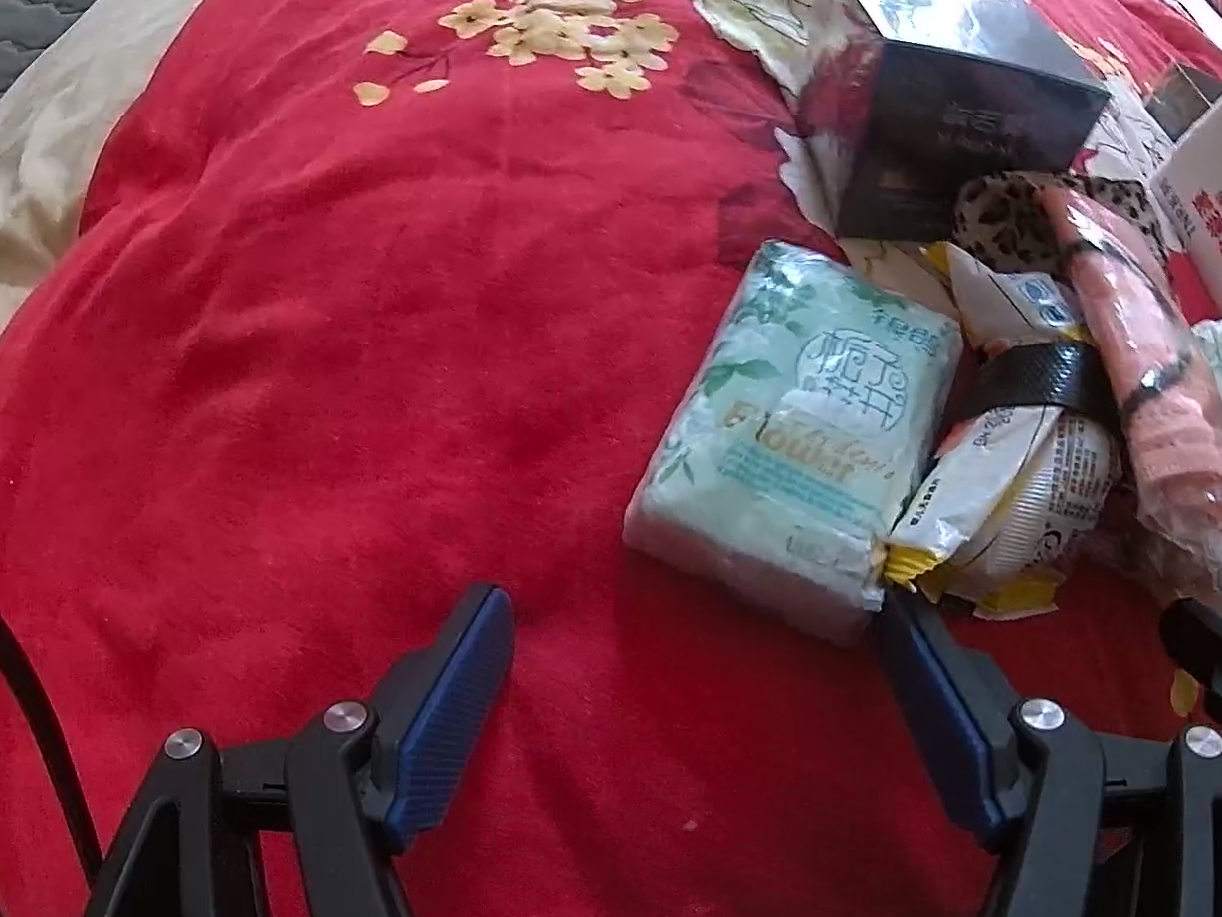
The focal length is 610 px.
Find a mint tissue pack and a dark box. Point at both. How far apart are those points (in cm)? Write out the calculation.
Mint tissue pack: pixel (784, 469), depth ≈ 11.1 cm
Dark box: pixel (939, 82), depth ≈ 13.1 cm
Offset across the image ≈ 10.8 cm
Depth offset = 13.1 - 11.1 = 2.0 cm
Total distance = √(offset across the image² + depth offset²) = √(10.8² + 2.0²) = 11.0 cm
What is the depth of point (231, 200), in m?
0.13
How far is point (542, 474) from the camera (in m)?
0.12
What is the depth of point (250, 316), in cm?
12.3
